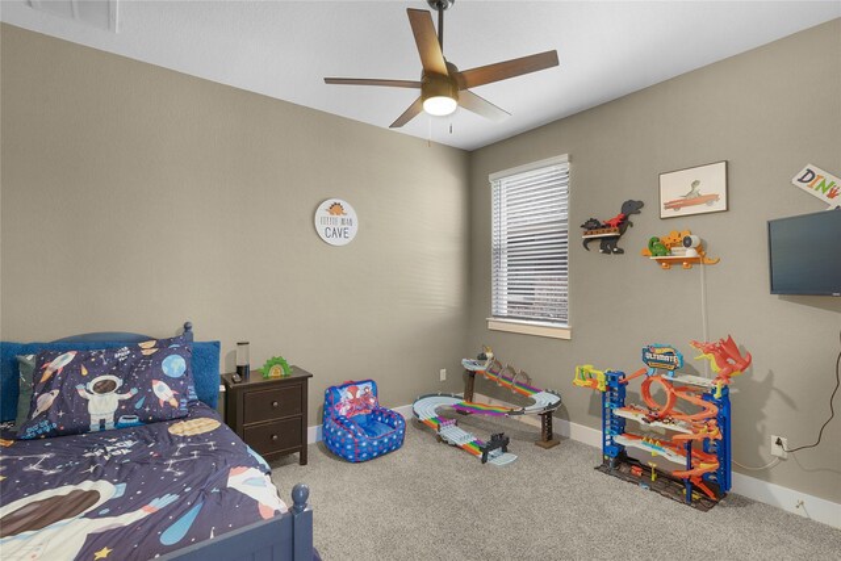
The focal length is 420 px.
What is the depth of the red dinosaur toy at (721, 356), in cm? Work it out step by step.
Endpoints: (694, 340), (727, 384)
Real span ≈ 31.3 cm
Span in pixels = √((727 - 694)² + (384 - 340)²) = 55 px
Depth = focal length · real span / span in pixels = 420 · 31.3 / 55 = 239.0 cm
